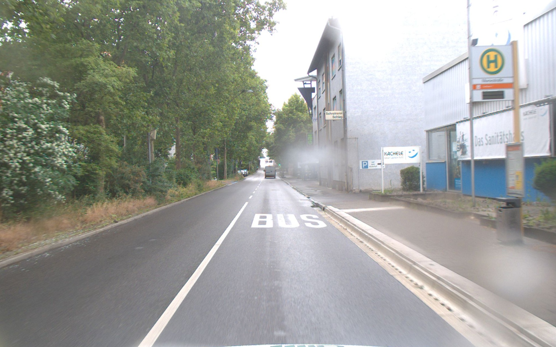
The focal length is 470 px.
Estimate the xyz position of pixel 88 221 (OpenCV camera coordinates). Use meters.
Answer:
(-5.03, 1.22, 12.53)

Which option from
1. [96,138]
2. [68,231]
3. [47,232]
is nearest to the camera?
[47,232]

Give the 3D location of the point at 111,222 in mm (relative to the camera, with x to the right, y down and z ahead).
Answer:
(-4755, 1335, 13476)

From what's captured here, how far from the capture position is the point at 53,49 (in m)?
14.1

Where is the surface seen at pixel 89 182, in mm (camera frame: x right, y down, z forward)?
(-5976, 265, 14970)

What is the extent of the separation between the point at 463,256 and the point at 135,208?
1233 centimetres

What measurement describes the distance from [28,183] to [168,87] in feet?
44.3

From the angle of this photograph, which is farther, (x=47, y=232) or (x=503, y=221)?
(x=47, y=232)

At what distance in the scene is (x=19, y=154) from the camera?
33.8 ft

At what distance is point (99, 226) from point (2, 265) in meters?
4.83

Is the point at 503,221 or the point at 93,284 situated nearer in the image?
the point at 93,284

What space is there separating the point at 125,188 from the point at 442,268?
45.4 feet

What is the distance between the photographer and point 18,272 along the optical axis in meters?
7.42

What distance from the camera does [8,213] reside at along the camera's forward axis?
398 inches

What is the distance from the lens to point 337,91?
102ft

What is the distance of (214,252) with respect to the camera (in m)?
8.77

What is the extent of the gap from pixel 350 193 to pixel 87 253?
61.7ft

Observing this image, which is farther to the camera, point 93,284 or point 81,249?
point 81,249

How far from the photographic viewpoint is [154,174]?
20.7 metres

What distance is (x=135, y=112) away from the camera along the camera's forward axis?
1858 centimetres

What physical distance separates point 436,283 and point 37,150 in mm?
8809

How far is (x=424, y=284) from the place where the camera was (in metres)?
6.40

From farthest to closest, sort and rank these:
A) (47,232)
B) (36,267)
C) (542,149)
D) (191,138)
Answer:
1. (191,138)
2. (542,149)
3. (47,232)
4. (36,267)
